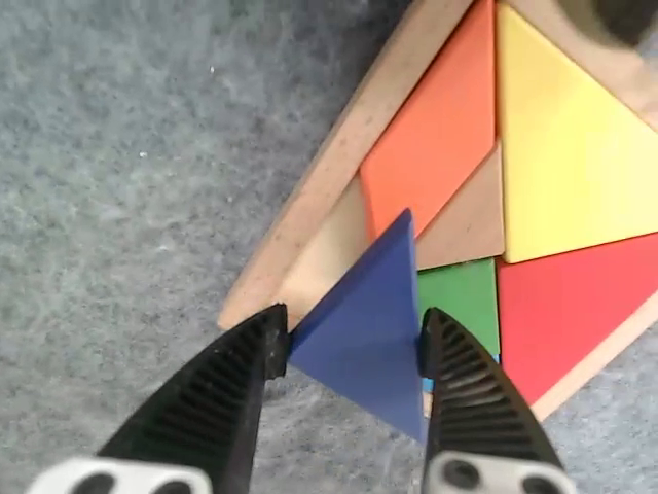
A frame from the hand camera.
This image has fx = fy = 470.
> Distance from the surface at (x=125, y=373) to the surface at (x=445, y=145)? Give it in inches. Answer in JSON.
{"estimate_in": 5.1}
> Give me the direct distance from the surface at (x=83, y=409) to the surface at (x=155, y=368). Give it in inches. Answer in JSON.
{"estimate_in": 1.3}
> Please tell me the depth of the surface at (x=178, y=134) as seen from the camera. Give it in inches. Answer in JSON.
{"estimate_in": 5.0}
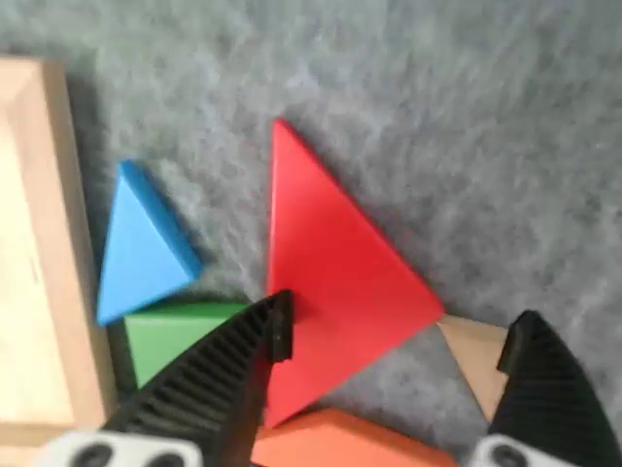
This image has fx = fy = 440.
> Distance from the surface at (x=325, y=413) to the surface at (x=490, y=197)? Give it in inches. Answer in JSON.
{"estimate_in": 3.2}
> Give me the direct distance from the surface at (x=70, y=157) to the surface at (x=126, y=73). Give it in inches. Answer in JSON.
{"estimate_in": 1.0}
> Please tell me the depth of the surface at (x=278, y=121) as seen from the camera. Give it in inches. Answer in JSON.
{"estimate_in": 4.1}
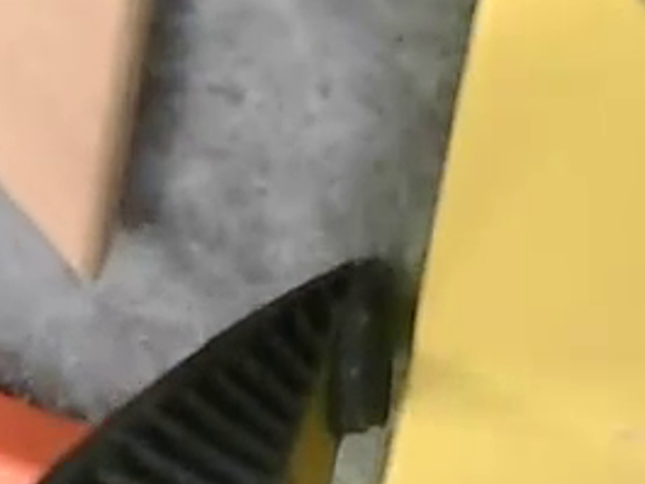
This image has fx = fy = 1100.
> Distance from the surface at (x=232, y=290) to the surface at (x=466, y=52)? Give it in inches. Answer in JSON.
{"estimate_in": 1.5}
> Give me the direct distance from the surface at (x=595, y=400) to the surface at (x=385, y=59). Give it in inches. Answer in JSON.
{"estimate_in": 1.6}
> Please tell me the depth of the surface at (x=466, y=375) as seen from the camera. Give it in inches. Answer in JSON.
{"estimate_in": 4.5}
